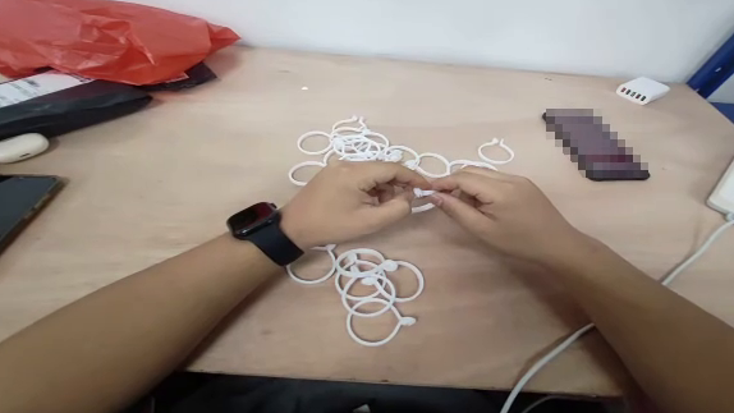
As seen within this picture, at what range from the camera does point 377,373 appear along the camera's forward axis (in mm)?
332

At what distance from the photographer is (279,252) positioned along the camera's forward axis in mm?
330

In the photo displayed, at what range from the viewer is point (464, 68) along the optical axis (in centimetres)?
62.7

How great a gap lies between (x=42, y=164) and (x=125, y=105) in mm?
126

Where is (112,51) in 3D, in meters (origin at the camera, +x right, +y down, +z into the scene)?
(-0.324, -0.261, 0.477)

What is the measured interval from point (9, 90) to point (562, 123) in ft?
2.419

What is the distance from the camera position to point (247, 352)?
0.342 meters

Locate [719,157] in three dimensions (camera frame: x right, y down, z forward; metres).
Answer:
(0.486, -0.088, 0.513)

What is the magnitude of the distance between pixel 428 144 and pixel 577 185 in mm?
191

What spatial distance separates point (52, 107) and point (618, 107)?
2.546 ft

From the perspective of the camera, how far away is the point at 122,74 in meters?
0.497

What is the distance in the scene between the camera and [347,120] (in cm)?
51.6

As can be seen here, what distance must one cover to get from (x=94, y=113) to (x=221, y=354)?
0.392m

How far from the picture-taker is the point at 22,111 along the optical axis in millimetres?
453

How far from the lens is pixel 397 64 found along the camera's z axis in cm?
62.5

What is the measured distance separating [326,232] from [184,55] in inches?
16.23

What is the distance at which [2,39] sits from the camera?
0.472m

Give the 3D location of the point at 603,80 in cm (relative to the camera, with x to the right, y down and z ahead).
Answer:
(43.5, -30.2, 65.2)
